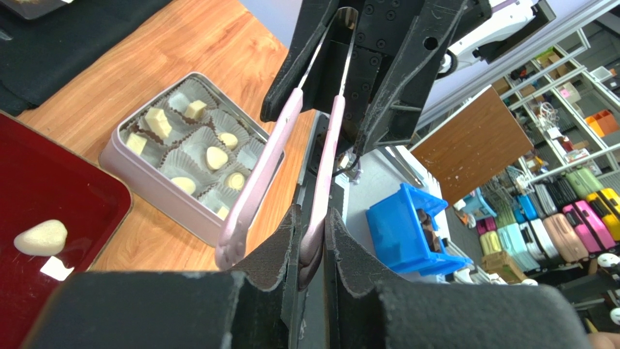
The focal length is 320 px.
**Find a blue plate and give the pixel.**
This image doesn't seem to have a blue plate in it.

